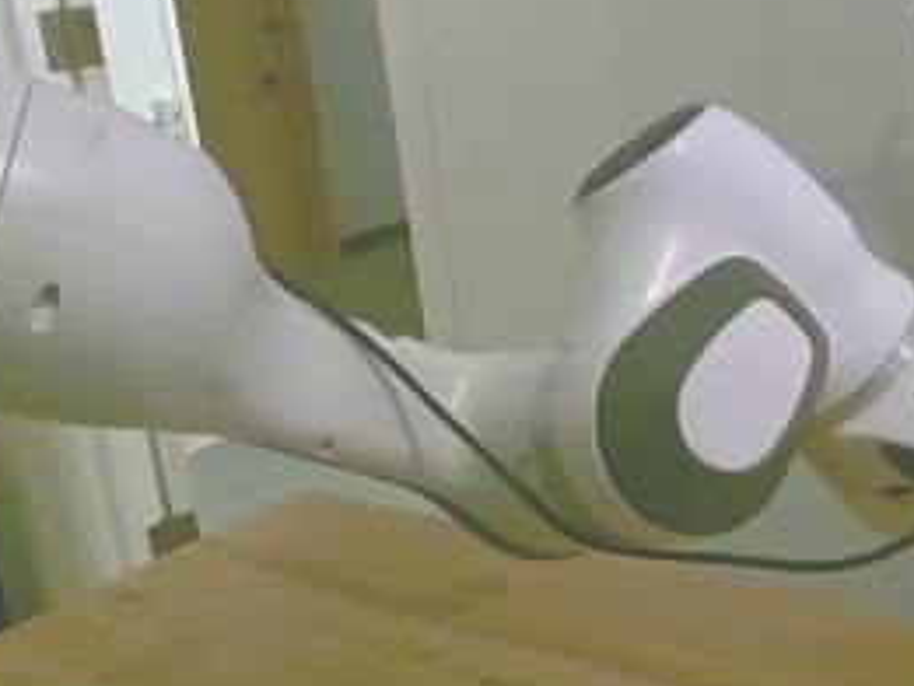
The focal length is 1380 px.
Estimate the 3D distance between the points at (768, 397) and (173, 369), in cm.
21.6
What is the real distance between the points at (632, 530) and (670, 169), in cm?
13.9
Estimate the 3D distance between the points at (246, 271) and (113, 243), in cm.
6.0
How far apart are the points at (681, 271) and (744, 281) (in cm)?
2.5
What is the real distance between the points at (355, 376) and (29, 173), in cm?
19.4
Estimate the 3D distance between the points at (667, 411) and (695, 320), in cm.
3.7
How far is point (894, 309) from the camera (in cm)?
56.3
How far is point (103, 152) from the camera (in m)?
0.418
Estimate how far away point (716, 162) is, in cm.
53.9
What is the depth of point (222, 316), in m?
0.448
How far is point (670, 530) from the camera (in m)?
0.508
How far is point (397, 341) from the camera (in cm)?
59.0
